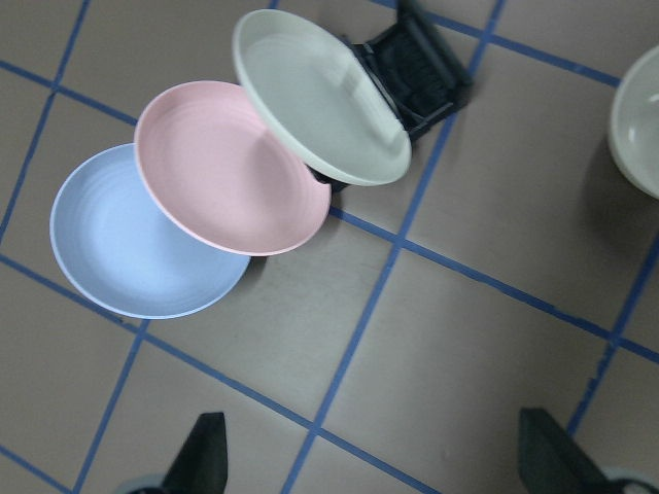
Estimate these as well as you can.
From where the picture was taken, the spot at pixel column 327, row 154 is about 424 millimetres away.
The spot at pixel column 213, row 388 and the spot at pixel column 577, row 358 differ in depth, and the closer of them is the spot at pixel column 577, row 358.
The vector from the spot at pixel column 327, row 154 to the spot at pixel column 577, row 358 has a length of 337 millimetres.
